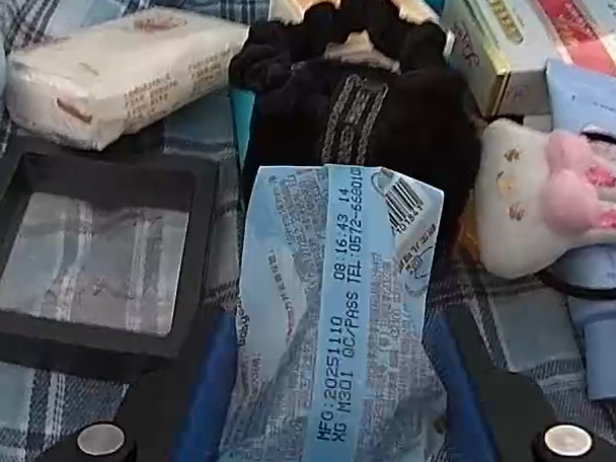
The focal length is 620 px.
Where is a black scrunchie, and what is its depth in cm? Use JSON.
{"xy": [320, 109], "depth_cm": 16.6}
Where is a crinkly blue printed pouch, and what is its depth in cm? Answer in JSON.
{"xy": [336, 393], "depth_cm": 9.3}
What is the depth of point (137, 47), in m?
0.186
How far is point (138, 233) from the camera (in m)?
0.182
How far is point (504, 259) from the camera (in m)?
0.162
